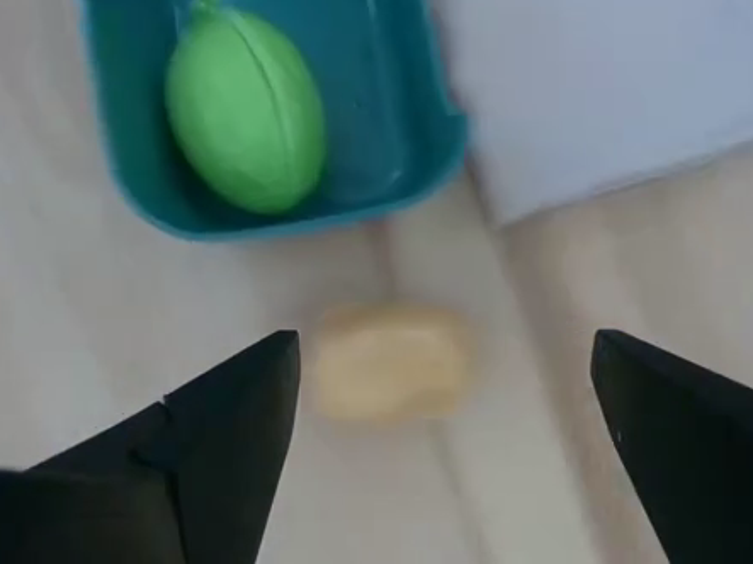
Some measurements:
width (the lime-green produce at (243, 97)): 6 cm
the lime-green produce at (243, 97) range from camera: 17 cm
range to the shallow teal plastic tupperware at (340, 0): 22 cm
